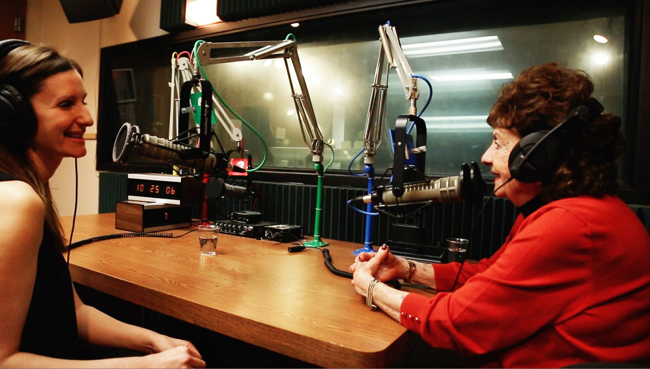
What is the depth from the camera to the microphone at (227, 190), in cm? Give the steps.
Edges: (204, 191), (250, 191)
Physical span across the line of sight ≈ 18.3 cm
Span in pixels = 250 - 204 = 46 px
Focal length ≈ 410 px
Depth = focal length × physical span / span in pixels = 410 × 18.3 / 46 = 163.1 cm
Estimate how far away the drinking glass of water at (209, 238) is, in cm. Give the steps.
Edges: (208, 224), (208, 255)
Physical span across the line of sight ≈ 11.0 cm
Span in pixels = 255 - 224 = 31 px
Depth = focal length × physical span / span in pixels = 410 × 11.0 / 31 = 145.5 cm
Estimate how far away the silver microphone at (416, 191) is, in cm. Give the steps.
Edges: (349, 203), (478, 167)
Physical span across the line of sight ≈ 36.1 cm
Span in pixels = √((478 - 349)² + (203 - 167)²) = 134 px
Depth = focal length × physical span / span in pixels = 410 × 36.1 / 134 = 110.5 cm
